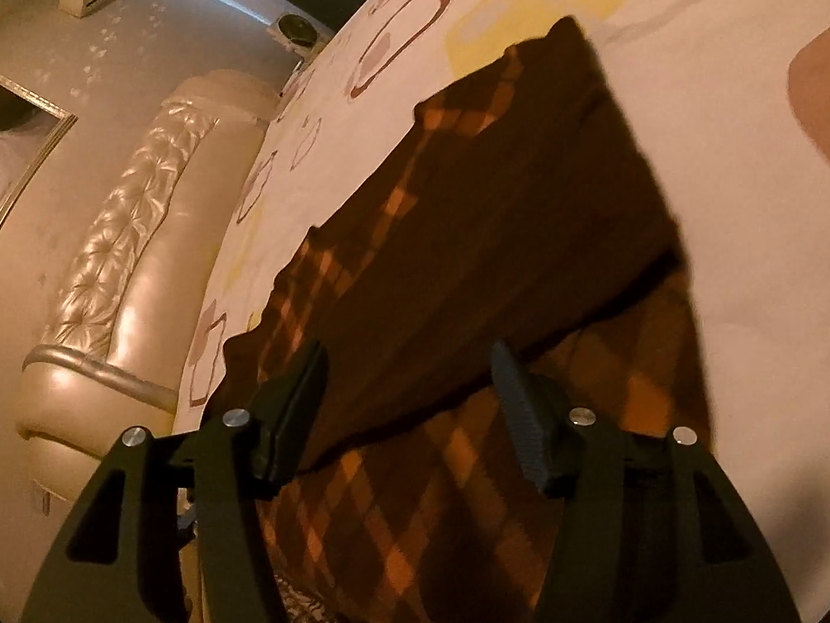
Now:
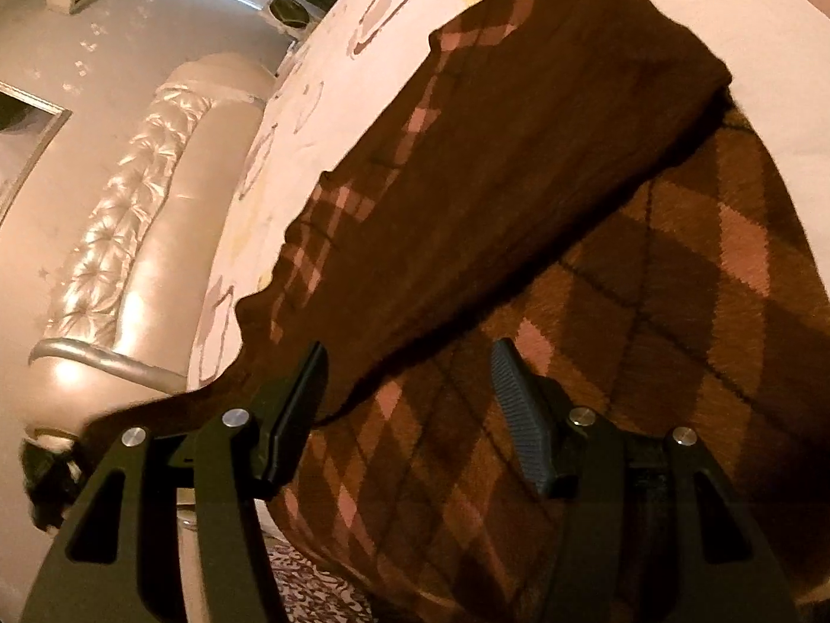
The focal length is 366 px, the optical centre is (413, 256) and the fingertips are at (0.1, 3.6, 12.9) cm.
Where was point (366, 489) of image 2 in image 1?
[329, 534]
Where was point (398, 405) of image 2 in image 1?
[358, 471]
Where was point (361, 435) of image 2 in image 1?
[328, 491]
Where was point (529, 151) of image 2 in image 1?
[485, 274]
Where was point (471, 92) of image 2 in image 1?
[445, 187]
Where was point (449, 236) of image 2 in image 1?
[417, 333]
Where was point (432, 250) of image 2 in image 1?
[403, 341]
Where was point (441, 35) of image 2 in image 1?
[425, 110]
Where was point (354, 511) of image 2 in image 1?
[320, 549]
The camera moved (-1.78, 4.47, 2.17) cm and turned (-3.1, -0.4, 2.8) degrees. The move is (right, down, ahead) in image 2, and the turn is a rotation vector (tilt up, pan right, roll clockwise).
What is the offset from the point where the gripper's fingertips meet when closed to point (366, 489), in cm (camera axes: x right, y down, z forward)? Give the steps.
Same point in image 1: (329, 534)
Lens distortion: too large to triangulate
Depth ≈ 16.9 cm
Right of the camera ≈ -2.6 cm
Down from the camera ≈ 12.7 cm
Offset = (right, down, depth) - fingertips = (-2.6, 12.7, 16.9) - (0.1, 3.6, 12.9) = (-2.7, 9.1, 4.0) cm
Between the fingers? no
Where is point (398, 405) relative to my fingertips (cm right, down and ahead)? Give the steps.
Same point in image 1: (358, 471)
Lens distortion: too large to triangulate
Depth ≈ 17.4 cm
Right of the camera ≈ -0.7 cm
Down from the camera ≈ 7.5 cm
Offset = (right, down, depth) - fingertips = (-0.7, 7.5, 17.4) - (0.1, 3.6, 12.9) = (-0.8, 3.9, 4.5) cm
Between the fingers? no
